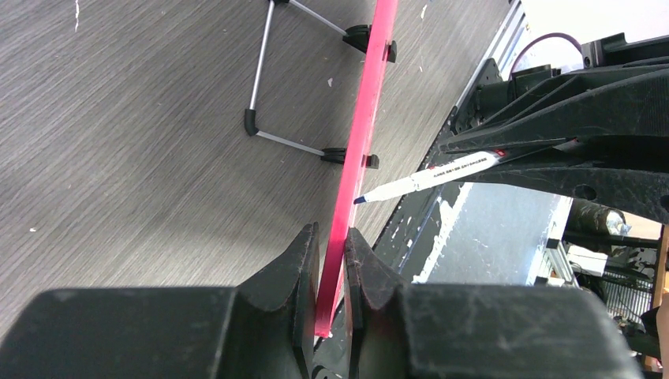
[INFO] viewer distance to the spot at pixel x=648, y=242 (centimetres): 284.4
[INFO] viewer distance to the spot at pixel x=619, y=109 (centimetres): 13.0
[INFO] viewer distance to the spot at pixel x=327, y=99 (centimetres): 39.9
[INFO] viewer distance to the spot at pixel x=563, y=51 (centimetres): 77.1
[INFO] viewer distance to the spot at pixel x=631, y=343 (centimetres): 89.5
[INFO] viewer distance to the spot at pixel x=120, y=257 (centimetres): 26.9
